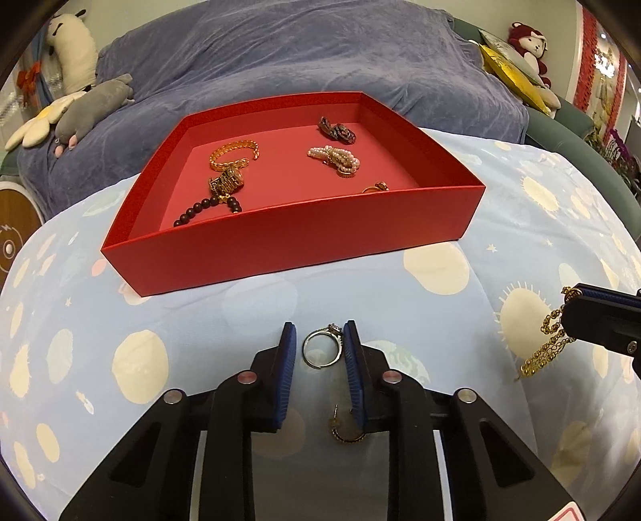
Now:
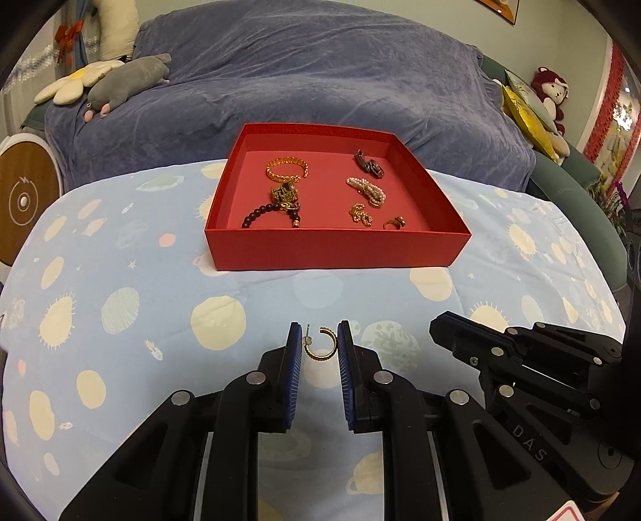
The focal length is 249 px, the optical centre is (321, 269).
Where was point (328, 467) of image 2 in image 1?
out of view
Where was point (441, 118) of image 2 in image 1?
[420, 82]
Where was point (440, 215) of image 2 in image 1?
[434, 170]
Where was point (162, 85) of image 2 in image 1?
[126, 106]
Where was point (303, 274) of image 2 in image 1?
[240, 286]
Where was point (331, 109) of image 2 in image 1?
[299, 91]
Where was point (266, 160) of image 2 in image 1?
[211, 151]
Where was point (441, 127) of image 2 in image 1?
[422, 91]
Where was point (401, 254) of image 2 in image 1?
[384, 232]
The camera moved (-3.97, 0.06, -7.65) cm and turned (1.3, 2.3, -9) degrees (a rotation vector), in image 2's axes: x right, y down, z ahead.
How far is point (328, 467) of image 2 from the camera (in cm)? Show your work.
In image 1: out of view, so can't triangulate
Estimated depth ≈ 12.5 cm
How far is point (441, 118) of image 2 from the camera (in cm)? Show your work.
In image 1: (420, 82)
Lens distortion: too large to triangulate
Estimated depth ≈ 74.0 cm
